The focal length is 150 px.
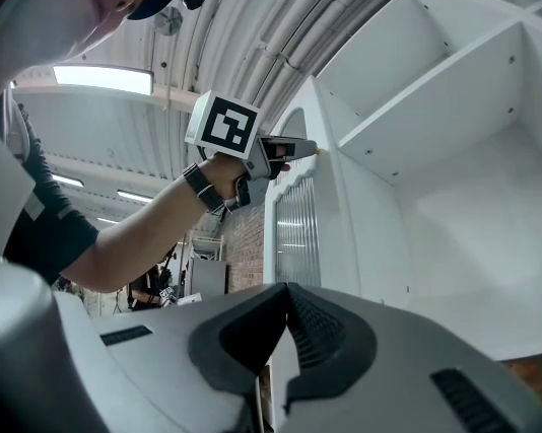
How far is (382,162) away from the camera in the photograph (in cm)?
26.4

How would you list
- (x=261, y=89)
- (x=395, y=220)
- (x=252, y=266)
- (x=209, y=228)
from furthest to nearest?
1. (x=209, y=228)
2. (x=252, y=266)
3. (x=261, y=89)
4. (x=395, y=220)

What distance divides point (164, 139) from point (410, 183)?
246.5 centimetres

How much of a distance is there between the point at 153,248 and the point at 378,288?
349mm

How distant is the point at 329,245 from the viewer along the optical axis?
0.220 metres

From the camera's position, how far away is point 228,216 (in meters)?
3.061

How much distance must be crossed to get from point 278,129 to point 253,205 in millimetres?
416

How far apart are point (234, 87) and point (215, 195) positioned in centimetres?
154.2

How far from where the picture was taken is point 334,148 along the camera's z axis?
253 mm

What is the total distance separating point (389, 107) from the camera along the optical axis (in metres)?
0.156

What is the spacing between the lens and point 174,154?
2.021 meters

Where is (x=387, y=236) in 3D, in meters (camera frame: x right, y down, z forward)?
(0.219, 0.041, 0.243)

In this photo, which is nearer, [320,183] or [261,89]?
[320,183]

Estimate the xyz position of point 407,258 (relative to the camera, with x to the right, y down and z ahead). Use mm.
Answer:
(308, 100, 266)

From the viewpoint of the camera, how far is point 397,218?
29.1cm

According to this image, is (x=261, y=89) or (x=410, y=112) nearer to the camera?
(x=410, y=112)

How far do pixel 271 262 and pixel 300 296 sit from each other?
1.050 feet

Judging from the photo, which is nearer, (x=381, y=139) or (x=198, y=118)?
(x=198, y=118)

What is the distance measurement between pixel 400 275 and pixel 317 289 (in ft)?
0.890

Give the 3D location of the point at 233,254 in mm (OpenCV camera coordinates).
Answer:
(-538, 541, 2188)

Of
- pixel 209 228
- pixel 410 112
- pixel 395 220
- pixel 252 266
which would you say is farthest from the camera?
pixel 209 228

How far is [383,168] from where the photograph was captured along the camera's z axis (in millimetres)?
281

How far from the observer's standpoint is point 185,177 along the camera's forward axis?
7.96 inches
